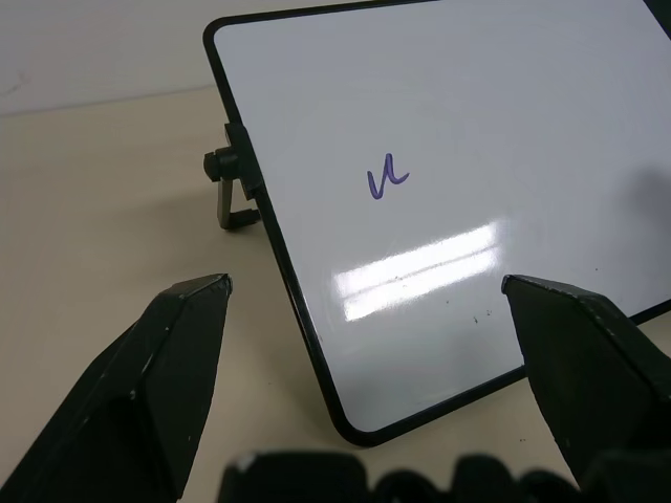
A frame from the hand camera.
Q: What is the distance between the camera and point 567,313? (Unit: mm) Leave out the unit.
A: 77
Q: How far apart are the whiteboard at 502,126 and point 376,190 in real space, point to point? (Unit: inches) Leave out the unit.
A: 3.0
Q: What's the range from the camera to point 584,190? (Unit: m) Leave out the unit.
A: 0.193
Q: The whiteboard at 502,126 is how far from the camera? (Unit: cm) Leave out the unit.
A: 19.4
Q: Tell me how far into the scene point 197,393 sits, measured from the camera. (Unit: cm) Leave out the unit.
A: 7.9
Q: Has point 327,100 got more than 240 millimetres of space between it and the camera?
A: No
